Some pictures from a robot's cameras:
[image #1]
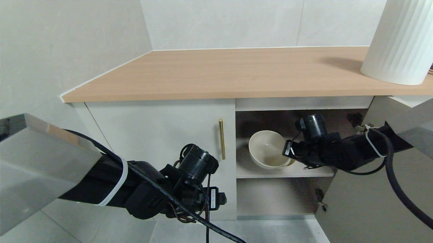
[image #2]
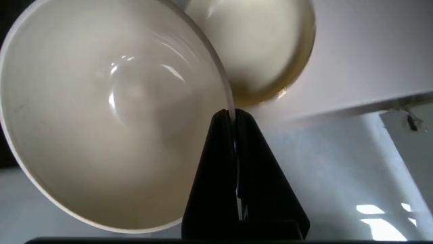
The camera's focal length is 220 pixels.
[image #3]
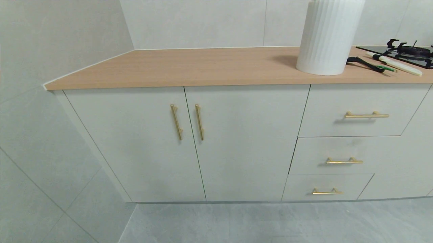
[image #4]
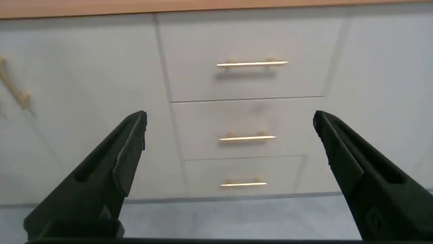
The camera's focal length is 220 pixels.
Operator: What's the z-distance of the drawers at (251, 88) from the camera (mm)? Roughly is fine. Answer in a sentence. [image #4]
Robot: The image puts the drawers at (251, 88) at a depth of 570 mm.
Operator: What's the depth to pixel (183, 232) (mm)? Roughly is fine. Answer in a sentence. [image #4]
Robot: Measured from the camera, pixel (183, 232) is 840 mm away.
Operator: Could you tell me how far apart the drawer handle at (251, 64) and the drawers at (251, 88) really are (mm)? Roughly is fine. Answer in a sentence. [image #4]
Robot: The segment joining the drawer handle at (251, 64) and the drawers at (251, 88) has a length of 81 mm.
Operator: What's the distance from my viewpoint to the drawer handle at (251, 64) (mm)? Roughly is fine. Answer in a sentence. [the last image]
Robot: Along the camera's viewing axis, the drawer handle at (251, 64) is 503 mm out.
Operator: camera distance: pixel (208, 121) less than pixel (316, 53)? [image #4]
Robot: no
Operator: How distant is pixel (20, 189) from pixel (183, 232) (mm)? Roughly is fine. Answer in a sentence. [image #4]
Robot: Going straight from pixel (183, 232) to pixel (20, 189) covers 615 mm.
